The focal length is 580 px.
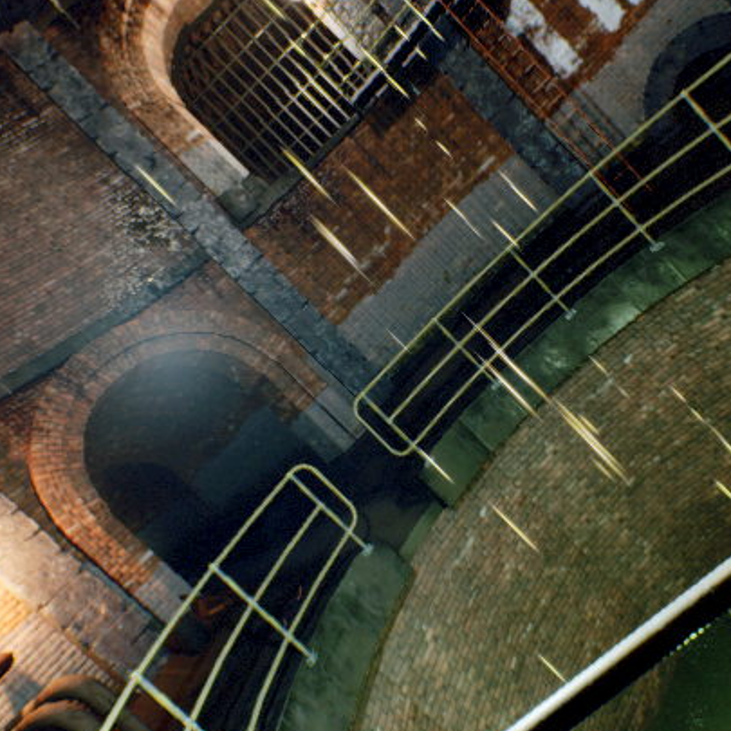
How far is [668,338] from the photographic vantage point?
25.4ft

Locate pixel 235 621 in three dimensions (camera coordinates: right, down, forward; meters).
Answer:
(-1.68, 3.45, 8.43)

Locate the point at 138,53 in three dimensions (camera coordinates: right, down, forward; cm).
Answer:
(-418, -588, 1109)

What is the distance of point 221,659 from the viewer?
5.08 m

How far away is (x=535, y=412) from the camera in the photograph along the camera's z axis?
832 centimetres

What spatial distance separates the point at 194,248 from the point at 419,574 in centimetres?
709

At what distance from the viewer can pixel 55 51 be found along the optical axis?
1078cm

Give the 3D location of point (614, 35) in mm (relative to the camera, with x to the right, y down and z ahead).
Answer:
(4084, -5415, 8637)

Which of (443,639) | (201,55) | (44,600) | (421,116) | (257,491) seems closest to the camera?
(443,639)

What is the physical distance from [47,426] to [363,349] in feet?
17.0

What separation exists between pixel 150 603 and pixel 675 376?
26.5 feet

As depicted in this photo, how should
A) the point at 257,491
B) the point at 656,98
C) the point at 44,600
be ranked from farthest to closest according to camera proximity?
the point at 257,491
the point at 656,98
the point at 44,600

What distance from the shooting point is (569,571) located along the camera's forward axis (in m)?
8.30

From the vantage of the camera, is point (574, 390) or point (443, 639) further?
point (574, 390)

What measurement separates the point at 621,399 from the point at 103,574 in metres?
7.70

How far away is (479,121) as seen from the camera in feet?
33.9

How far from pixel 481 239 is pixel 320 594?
7.12 meters

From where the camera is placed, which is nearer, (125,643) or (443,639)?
(443,639)

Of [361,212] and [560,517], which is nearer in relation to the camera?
[560,517]

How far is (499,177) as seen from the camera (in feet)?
34.7

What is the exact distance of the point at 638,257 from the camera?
709 centimetres

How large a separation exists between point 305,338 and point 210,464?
8548mm

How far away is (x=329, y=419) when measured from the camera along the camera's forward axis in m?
11.1
